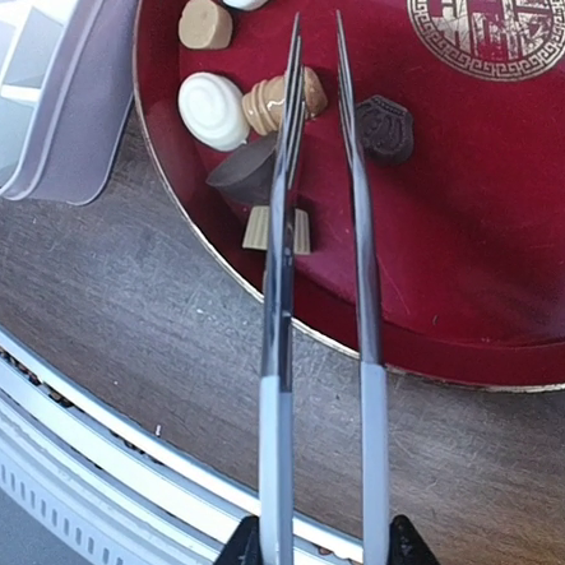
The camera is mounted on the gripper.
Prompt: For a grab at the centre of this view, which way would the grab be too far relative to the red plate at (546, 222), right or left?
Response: Left.

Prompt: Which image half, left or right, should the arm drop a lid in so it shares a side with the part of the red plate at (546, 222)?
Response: Right.

